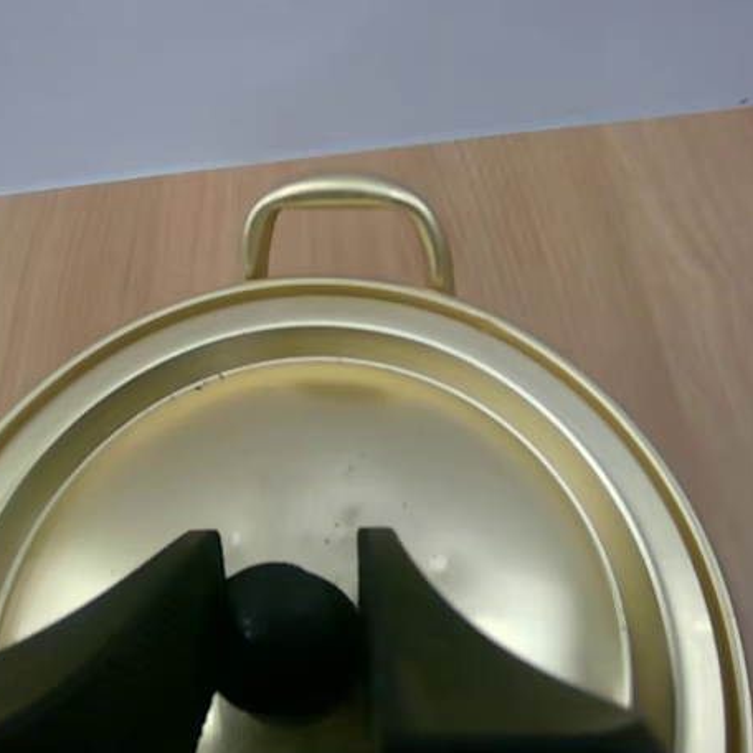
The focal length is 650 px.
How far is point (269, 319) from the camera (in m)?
0.150
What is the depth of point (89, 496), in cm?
14.7
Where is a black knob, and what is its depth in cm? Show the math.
Pixel: (291, 634)
Opposite edges: (283, 718), (297, 567)
Span in the image = sqrt((297 - 283)**2 + (718 - 567)**2) = 152 px
Physical span ~ 2.5 cm
Distance from the camera = focal length * physical span / span in the image = 650 * 2.5 / 152 = 10.7 cm
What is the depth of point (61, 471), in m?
0.146
